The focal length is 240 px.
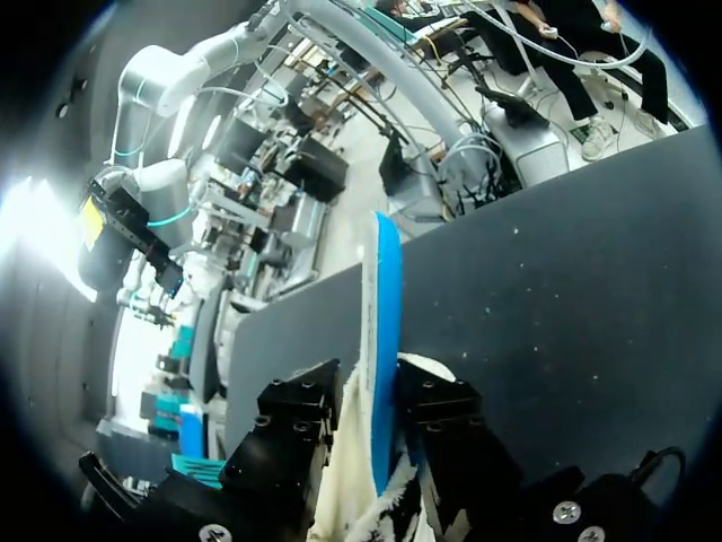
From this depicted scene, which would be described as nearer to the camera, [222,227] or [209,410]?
[209,410]

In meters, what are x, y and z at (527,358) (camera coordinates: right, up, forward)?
(0.103, -0.052, 0.123)

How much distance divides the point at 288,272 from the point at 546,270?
7.034 ft

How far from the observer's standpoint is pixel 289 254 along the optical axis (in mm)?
2214

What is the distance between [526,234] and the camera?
15.1cm

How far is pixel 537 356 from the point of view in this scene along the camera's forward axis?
119 mm

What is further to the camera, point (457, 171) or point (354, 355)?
point (457, 171)

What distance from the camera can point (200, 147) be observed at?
368.5 cm

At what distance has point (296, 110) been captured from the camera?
9.577 feet

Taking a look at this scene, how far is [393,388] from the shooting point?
0.09 meters

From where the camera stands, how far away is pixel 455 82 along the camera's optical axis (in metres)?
1.46

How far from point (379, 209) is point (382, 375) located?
1578 mm

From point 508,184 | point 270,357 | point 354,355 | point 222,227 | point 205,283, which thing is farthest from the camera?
point 205,283

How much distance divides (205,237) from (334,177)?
2262mm

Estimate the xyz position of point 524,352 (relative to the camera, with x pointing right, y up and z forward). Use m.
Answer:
(0.102, -0.049, 0.126)

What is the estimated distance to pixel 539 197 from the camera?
14.8 centimetres

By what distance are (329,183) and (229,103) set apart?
4.36 meters

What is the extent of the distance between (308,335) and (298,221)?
168.4 cm

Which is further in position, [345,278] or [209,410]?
[209,410]

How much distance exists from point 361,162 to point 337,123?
178.9cm

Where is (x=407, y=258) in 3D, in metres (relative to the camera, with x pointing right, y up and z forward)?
(0.040, 0.019, 0.233)

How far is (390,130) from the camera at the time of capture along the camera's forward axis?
1.06 metres

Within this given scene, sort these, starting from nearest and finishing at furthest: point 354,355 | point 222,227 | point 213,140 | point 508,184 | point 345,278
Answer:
point 354,355 → point 345,278 → point 508,184 → point 222,227 → point 213,140
